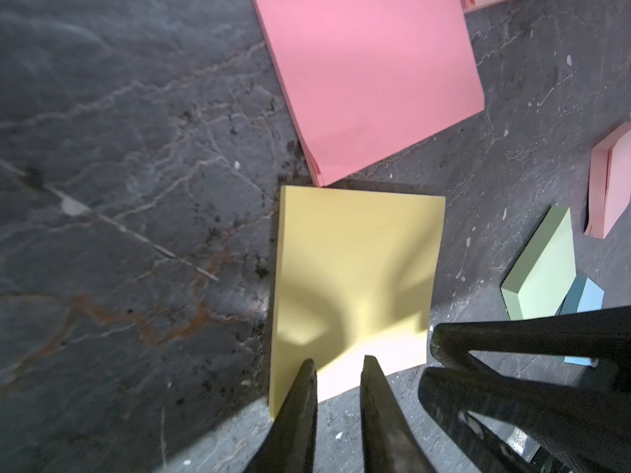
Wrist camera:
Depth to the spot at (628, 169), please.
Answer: 21.7 cm
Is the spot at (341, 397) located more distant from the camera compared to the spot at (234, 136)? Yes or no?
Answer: Yes
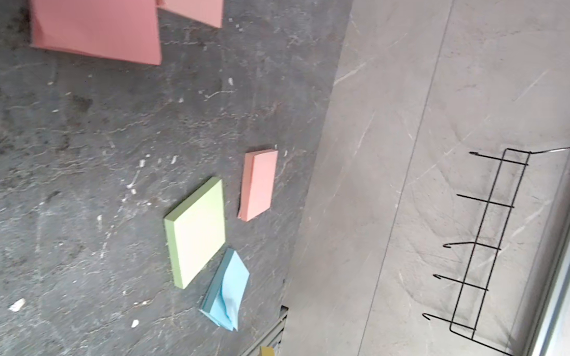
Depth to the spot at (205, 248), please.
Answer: 34.6 cm
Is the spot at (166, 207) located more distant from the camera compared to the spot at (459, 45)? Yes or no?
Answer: No
